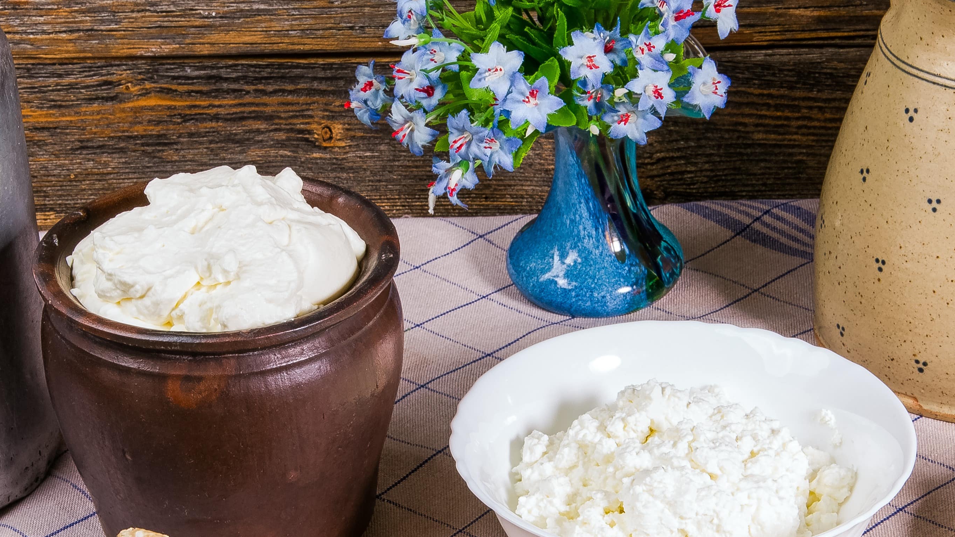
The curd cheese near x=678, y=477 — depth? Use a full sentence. The curd cheese near x=678, y=477 has a depth from the camera of 80.5cm.
